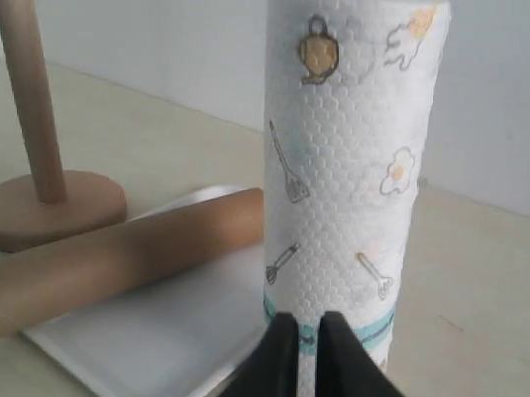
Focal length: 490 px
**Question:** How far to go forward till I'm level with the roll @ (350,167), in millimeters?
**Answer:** About 109 mm

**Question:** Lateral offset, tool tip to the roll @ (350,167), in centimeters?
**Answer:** 1.8 cm right

